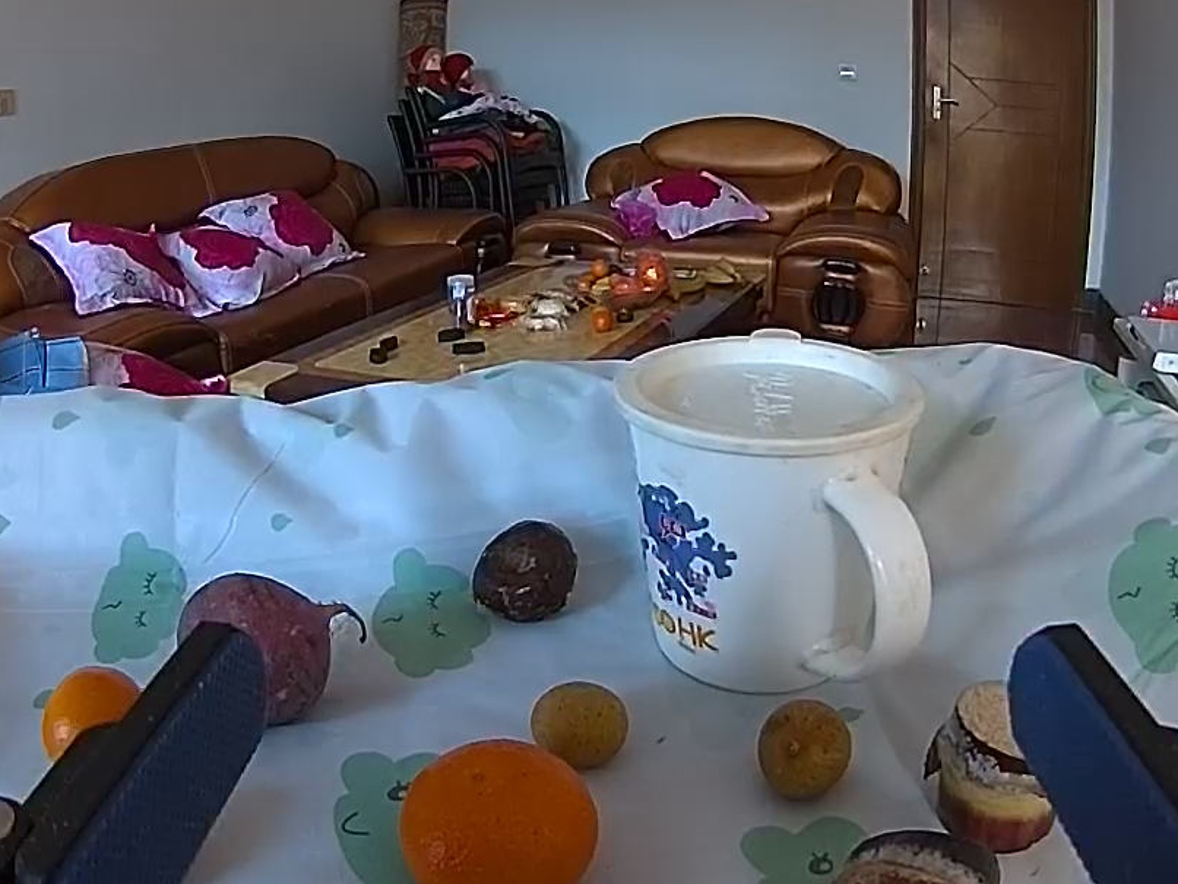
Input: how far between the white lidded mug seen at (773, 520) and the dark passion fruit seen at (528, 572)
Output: 0.106 meters
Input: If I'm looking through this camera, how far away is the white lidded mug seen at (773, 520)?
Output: 0.254 meters
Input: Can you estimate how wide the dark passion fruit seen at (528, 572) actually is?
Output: 0.037 meters
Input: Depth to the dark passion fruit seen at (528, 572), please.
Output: 0.320 meters
